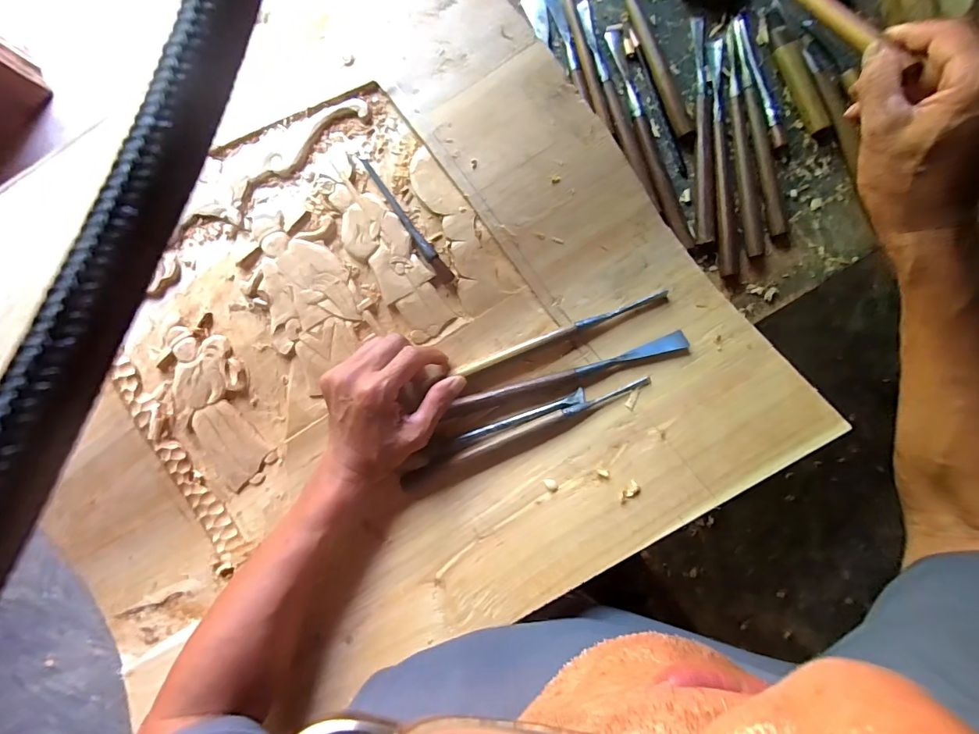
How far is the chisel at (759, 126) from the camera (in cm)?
45.2
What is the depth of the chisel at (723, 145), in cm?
45.4
